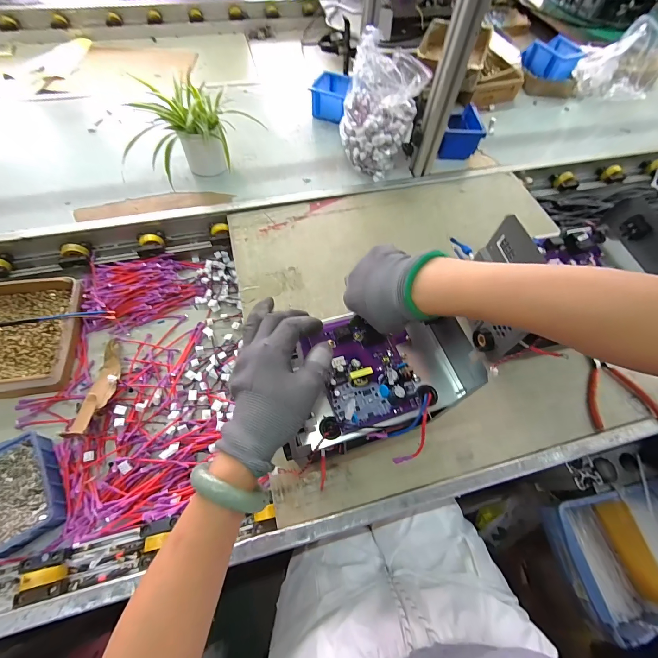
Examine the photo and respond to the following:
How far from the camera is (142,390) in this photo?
0.576 meters

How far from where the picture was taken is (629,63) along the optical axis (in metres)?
0.979

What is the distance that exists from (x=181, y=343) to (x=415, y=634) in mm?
564

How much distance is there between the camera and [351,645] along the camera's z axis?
1.232ft

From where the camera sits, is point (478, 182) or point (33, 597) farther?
point (478, 182)

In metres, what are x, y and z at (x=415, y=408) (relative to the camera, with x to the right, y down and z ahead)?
(0.098, 0.090, 0.367)

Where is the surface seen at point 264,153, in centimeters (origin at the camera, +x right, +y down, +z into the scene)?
(-15.6, -42.6, 78.7)

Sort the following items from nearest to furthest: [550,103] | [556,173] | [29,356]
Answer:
[29,356]
[556,173]
[550,103]

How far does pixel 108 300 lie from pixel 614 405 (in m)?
0.917

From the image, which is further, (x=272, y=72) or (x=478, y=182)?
(x=272, y=72)

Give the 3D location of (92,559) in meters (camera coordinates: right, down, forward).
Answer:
(-0.319, 0.311, 0.439)

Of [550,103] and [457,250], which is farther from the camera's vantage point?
[550,103]

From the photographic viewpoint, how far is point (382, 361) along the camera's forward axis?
391mm

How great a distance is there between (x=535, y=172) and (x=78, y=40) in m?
1.564

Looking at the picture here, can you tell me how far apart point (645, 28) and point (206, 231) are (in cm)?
124.1

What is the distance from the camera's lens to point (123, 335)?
62.9 centimetres

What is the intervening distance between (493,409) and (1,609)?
28.59 inches

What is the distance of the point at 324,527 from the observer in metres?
0.427

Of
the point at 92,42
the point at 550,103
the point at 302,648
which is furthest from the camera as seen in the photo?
the point at 92,42

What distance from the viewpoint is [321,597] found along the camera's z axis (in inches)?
17.82

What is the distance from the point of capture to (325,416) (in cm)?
37.0

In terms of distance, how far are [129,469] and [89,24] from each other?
1542 millimetres

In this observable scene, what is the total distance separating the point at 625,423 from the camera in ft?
1.673
